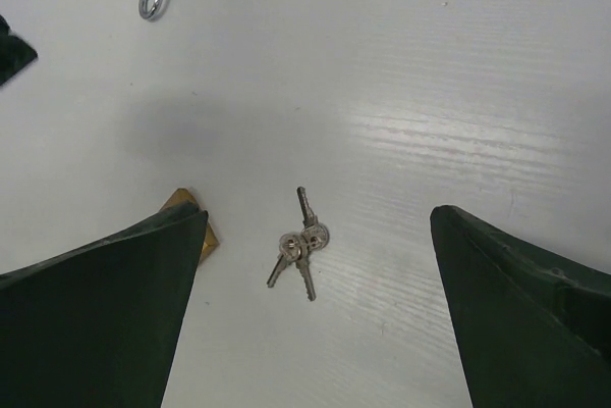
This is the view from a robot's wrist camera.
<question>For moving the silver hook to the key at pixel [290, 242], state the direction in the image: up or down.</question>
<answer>down</answer>
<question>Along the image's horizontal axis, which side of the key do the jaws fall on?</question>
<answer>right</answer>
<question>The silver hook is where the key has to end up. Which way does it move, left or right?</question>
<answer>left</answer>
